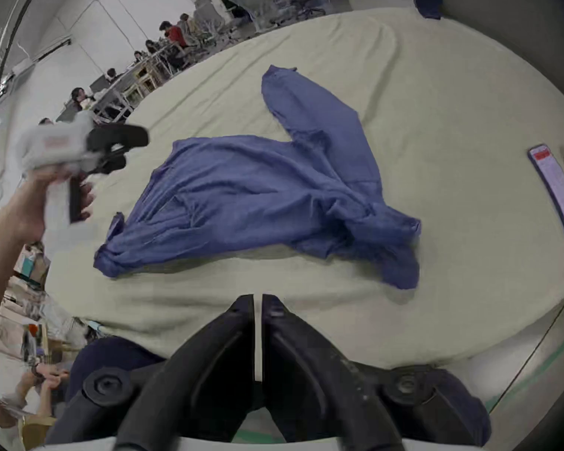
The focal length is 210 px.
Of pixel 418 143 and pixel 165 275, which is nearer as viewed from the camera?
pixel 418 143

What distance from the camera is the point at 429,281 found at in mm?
175

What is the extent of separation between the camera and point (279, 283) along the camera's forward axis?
0.765 feet

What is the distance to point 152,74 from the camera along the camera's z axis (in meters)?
3.386

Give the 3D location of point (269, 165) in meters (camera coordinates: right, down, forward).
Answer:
(-0.018, -0.086, 0.295)

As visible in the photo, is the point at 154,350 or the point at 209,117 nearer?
the point at 154,350

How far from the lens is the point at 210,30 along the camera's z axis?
245.5 cm

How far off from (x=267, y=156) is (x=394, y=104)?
240 millimetres

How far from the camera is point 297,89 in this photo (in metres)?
0.366

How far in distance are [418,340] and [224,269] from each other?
9.26 inches

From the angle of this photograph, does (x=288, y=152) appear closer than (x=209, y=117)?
Yes

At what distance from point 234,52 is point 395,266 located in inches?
44.49

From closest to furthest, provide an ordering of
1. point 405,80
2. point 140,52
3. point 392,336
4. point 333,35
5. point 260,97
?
point 392,336, point 405,80, point 260,97, point 333,35, point 140,52

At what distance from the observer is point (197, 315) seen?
248mm

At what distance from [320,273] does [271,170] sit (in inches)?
6.19

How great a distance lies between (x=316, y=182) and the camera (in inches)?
9.91

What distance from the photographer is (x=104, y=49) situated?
370.2cm

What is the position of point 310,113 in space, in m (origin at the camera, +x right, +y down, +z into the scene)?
(0.052, -0.188, 0.322)

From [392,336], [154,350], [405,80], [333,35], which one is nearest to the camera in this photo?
[392,336]

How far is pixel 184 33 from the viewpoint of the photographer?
8.878 ft

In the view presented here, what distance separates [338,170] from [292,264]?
129mm

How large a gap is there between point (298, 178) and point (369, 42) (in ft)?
1.800

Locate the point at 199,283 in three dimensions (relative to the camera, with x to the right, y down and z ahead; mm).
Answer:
(-110, 80, 266)
